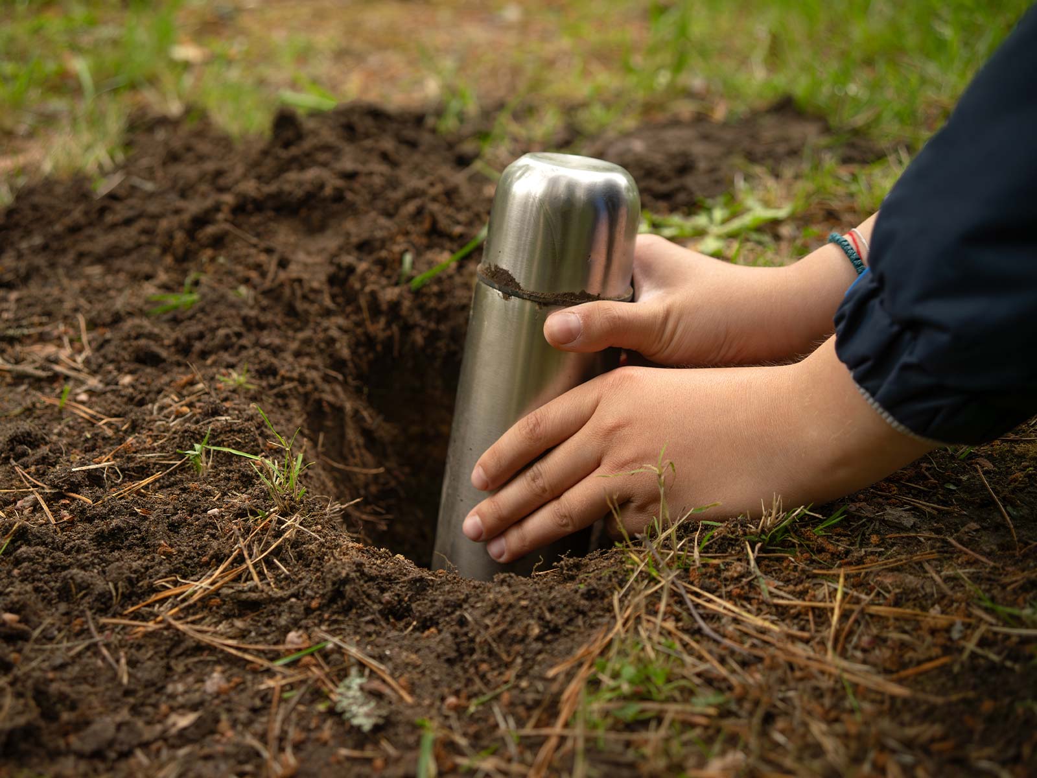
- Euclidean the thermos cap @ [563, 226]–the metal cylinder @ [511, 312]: 2.1 inches
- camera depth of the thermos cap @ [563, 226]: 21.0 inches
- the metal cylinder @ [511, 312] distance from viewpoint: 22.1 inches
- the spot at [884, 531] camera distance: 20.4 inches
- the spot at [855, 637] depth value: 18.4 inches
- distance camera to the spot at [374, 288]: 27.9 inches
